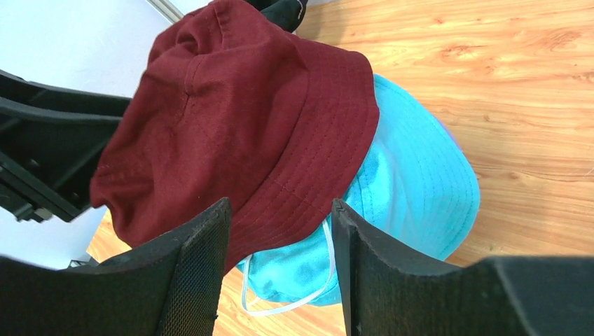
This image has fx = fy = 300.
From the camera, how far is the spot at pixel (312, 26) (cm)? Return JSON.
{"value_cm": 63.8}
distance camera the spot at pixel (26, 242)
(Unit: cm) Return JSON.
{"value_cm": 69.3}
The spot at pixel (284, 75) to the spot at pixel (26, 242), how far (cm)? Return JSON.
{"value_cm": 83.0}
Nearer to camera: the spot at pixel (284, 75), or the spot at pixel (499, 218)? Return JSON.
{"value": "spot at pixel (284, 75)"}
